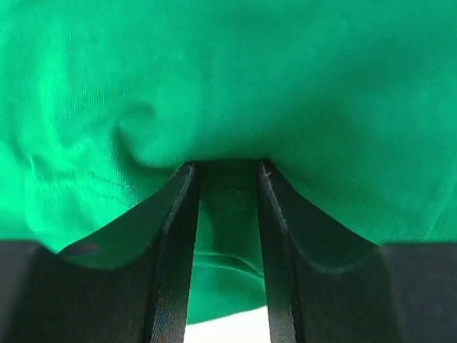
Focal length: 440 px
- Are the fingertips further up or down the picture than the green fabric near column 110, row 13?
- Down.
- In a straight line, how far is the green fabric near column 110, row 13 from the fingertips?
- ~64 mm.
